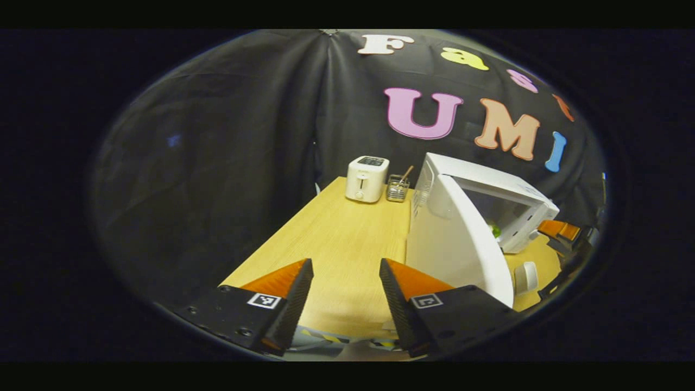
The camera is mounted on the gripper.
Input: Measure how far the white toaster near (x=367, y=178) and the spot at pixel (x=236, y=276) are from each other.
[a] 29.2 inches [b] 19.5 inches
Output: b
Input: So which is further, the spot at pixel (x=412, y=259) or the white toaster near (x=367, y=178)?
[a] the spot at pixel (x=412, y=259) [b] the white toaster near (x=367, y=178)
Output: b
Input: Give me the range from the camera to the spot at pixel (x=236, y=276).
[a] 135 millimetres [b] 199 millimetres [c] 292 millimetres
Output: c
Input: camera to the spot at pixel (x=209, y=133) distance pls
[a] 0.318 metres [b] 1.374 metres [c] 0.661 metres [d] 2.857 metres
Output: a
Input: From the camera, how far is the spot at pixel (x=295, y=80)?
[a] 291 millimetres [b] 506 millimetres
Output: b
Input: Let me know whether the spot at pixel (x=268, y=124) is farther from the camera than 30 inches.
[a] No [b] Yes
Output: a
